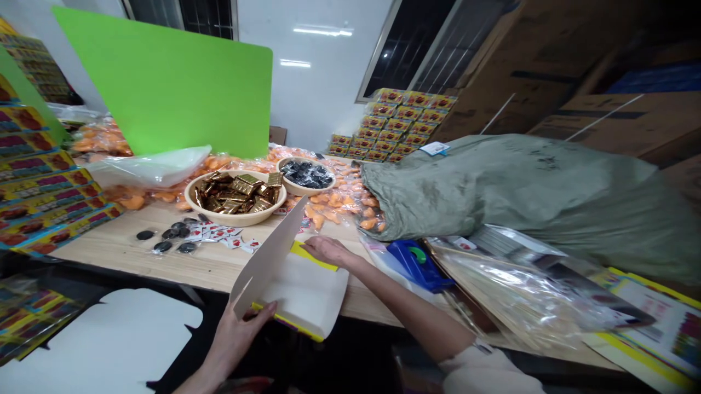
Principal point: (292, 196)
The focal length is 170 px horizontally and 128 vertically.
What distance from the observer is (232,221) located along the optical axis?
49.1cm

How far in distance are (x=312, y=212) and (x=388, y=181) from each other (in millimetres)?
475

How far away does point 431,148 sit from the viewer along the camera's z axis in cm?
83.7

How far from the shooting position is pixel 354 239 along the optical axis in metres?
0.534

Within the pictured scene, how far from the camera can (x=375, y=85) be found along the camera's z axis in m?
1.705

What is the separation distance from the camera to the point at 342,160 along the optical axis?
113.3 cm

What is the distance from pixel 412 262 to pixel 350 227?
19.8cm

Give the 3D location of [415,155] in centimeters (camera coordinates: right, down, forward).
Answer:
(63.2, -27.9, 87.7)

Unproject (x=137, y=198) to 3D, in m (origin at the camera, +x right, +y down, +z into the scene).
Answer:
(-0.486, 0.007, 0.537)

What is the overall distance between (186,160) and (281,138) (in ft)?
5.226

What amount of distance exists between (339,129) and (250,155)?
1449 millimetres

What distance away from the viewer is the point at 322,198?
64.1cm

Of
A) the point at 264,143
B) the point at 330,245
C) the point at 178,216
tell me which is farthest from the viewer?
the point at 264,143

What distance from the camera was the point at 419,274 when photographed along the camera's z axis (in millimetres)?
413

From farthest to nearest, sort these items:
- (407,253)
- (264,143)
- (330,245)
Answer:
(264,143) > (407,253) > (330,245)

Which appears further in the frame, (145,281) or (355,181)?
(355,181)

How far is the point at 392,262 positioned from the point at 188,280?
49.6 centimetres

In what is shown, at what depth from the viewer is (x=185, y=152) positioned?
66.5cm

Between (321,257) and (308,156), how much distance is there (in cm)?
72.3

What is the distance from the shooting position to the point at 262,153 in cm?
87.9

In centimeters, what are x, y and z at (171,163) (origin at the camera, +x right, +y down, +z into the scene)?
(-44.0, -16.2, 62.2)
